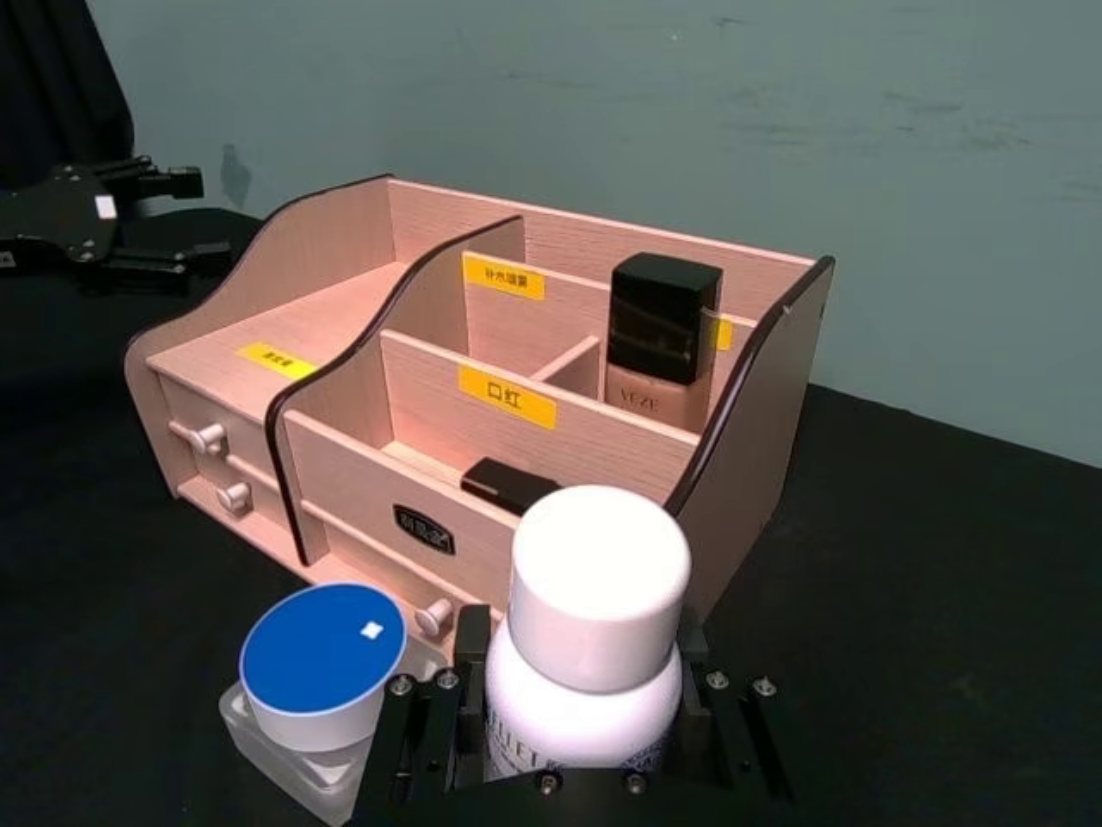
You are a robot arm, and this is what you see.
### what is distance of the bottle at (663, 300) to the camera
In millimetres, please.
251 mm

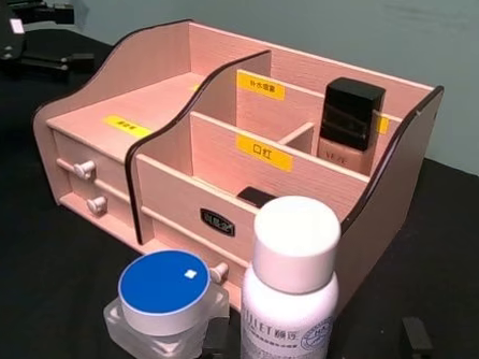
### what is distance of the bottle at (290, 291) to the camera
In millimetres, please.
173 mm

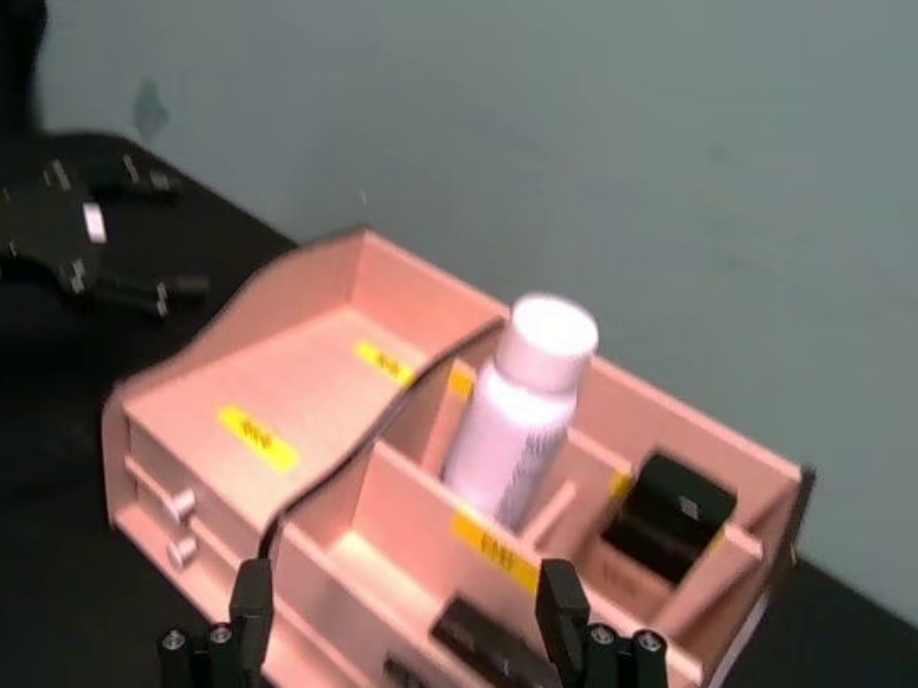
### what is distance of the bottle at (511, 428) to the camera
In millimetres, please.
264 mm

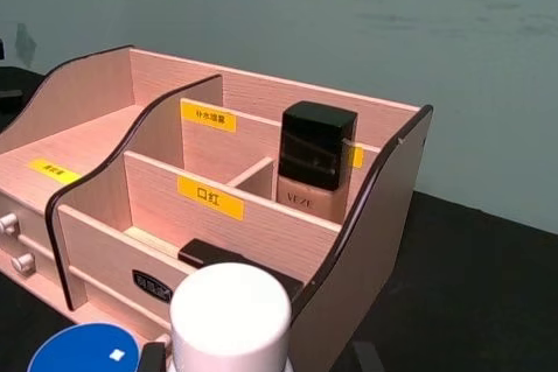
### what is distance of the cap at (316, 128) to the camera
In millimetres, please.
250 mm

